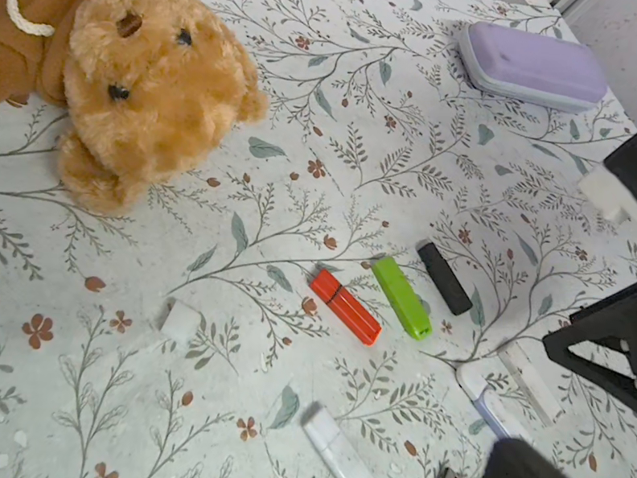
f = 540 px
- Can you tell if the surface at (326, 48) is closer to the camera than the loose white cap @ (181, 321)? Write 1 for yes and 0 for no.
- 0
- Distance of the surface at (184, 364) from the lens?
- 32.3 centimeters or so.
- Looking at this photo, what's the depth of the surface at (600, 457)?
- Looks like 46.3 centimeters.
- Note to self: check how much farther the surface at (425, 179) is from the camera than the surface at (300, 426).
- 14.3 centimeters.
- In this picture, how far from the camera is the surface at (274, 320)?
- Its depth is about 36.1 centimeters.
